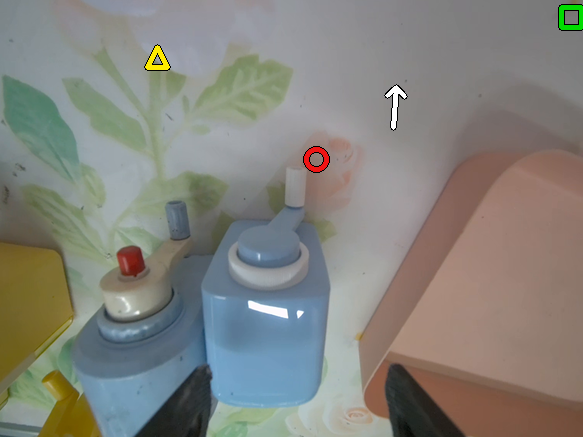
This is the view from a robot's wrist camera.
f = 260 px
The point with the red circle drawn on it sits 15.8 centimeters from the camera.
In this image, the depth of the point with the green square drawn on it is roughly 13.3 centimeters.
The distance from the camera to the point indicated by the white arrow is 14.5 centimeters.
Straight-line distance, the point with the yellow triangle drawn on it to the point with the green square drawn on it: 21.7 centimeters.
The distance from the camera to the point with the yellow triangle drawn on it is 13.9 centimeters.
